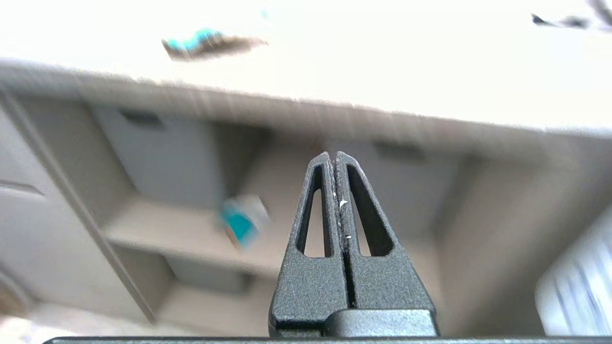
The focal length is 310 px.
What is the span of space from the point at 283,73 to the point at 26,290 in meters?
1.07

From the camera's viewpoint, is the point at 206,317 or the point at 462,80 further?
the point at 206,317

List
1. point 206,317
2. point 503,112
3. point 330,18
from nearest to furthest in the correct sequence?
point 503,112, point 330,18, point 206,317

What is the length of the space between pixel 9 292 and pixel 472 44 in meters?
1.30

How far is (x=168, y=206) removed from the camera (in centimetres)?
75.0

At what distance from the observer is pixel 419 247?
68.7 cm

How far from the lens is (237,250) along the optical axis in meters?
0.67

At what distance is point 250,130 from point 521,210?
0.59m

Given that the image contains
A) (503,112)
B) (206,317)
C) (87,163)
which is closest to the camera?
(503,112)

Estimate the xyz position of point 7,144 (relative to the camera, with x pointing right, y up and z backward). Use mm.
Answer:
(-495, 48, -497)

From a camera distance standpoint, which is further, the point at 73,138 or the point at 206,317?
the point at 206,317

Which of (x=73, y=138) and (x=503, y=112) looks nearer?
(x=503, y=112)

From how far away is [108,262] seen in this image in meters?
0.73

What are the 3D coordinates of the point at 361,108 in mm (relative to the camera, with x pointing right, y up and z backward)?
(52, 64, -301)

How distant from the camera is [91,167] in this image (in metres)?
0.64

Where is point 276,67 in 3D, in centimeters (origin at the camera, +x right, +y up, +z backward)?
(-3.5, 11.5, -33.1)

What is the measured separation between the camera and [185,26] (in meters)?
0.44

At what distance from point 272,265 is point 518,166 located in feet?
1.55

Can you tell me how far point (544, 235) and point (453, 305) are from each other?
0.26 m

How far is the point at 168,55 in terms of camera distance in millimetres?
357

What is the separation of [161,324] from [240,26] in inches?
38.16

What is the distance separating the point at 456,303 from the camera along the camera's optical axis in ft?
1.87

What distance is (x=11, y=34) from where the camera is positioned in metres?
0.40
